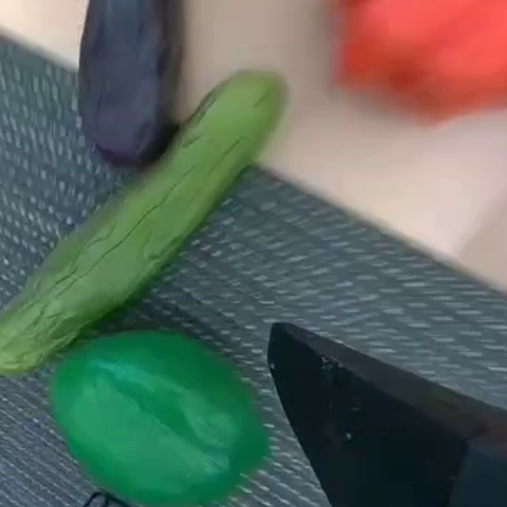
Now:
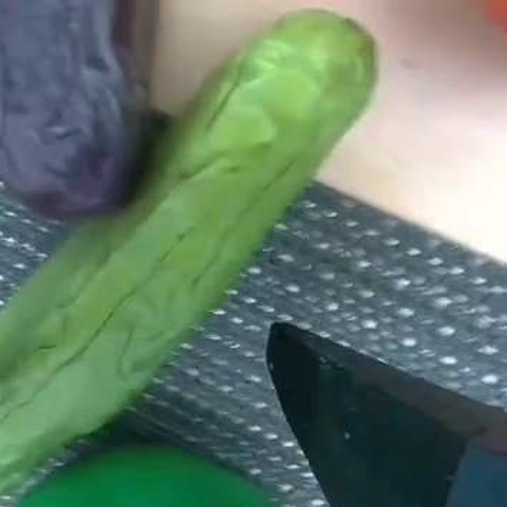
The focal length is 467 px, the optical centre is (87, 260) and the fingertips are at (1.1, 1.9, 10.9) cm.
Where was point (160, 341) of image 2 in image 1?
[165, 242]
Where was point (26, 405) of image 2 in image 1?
[84, 276]
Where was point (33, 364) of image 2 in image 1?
[92, 250]
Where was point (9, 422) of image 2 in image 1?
[71, 289]
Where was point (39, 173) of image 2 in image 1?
[113, 135]
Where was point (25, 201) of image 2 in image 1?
[102, 154]
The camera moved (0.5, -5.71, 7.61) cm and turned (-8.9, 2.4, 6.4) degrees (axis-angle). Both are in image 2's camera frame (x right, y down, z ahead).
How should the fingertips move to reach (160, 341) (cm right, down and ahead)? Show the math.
Match in image 1: (165, 242)
Lens distortion: small
Without the rotation = (165, 242) rotated by (8.9, -2.4, -6.4) degrees = (140, 161)
Disparity in y = 161 - 341 = -180 px
Pixels from centre = 161 - 260 = -99 px
Depth = (focal length · move down - pixels from centre · move ahead) / disparity = (467 · (-5.71) - (-99) · 7.61) / (-180) = (-2666.57 - (-753.39)) / (-180) = -1913.18 / (-180) = 10.6 cm
Right of the camera = (x - centre x) · depth / focal length = (160 - 87) · 10.6 / 467 = 1.7 cm
Down from the camera = (y - centre y) · depth / focal length = (341 - 260) · 10.6 / 467 = 1.8 cm
Offset = (right, down, depth) - fingertips = (1.7, 1.8, 10.6) - (1.1, 1.9, 10.9) = (0.6, -0.1, -0.3) cm
Between the fingers? yes
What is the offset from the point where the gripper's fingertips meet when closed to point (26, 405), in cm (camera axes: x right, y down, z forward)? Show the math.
Match in image 1: (84, 276)
Lens distortion: small
Without the rotation = (84, 276) rotated by (8.9, -2.4, -6.4) degrees = (62, 205)
Disparity in y = 205 - 405 = -200 px
Pixels from centre = 205 - 260 = -55 px
Depth = (focal length · move down - pixels from centre · move ahead) / disparity = (467 · (-5.71) - (-55) · 7.61) / (-200) = (-2666.57 - (-418.55)) / (-200) = -2248.02 / (-200) = 11.2 cm
Right of the camera = (x - centre x) · depth / focal length = (26 - 87) · 11.2 / 467 = -1.5 cm
Down from the camera = (y - centre y) · depth / focal length = (405 - 260) · 11.2 / 467 = 3.5 cm
Offset = (right, down, depth) - fingertips = (-1.5, 3.5, 11.2) - (1.1, 1.9, 10.9) = (-2.6, 1.6, 0.3) cm
Between the fingers? maybe
